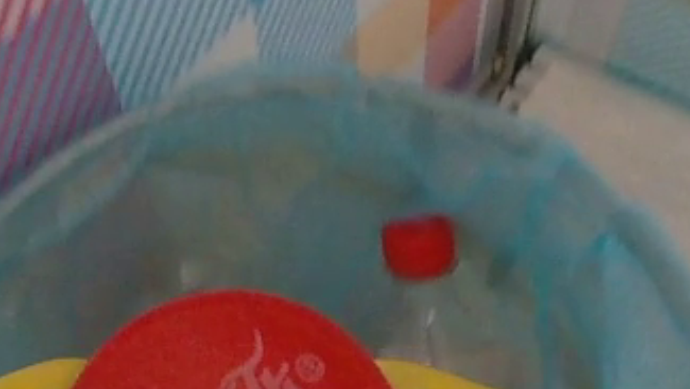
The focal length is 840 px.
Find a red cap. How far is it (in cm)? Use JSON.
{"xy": [419, 243], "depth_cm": 34.2}
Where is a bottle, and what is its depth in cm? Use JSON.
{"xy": [446, 328], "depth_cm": 35.9}
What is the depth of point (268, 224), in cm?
39.1
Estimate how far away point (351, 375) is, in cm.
6.5
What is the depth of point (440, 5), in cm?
61.1
